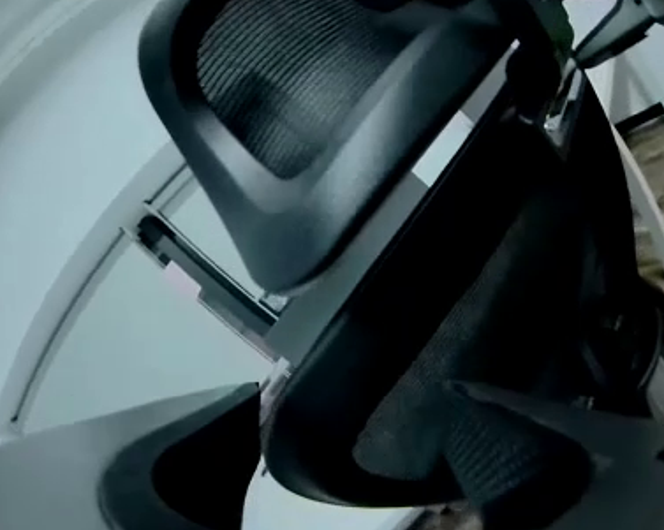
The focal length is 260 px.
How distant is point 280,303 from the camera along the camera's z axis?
3.755 ft

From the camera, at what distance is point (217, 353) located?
1.05 metres

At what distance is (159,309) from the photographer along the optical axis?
102.9cm

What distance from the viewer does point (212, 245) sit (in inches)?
44.27

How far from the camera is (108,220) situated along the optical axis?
0.93 m

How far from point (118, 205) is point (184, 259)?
35.8cm

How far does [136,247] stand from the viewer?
3.406ft

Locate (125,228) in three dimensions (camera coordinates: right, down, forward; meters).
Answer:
(-0.922, -0.157, 1.037)

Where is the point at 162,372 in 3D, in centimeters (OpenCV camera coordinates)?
(-72.1, 45.6, 100.4)

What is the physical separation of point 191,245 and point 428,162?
110.0cm

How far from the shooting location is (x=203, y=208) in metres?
1.13

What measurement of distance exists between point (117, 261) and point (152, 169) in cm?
42.8

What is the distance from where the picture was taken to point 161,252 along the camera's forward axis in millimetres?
1094

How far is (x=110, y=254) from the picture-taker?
1012 millimetres

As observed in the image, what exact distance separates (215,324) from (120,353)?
464mm

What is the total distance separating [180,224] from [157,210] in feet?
0.42

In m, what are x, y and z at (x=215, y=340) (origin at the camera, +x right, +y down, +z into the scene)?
(-0.485, 0.315, 1.056)

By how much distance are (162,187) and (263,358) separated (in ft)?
2.89
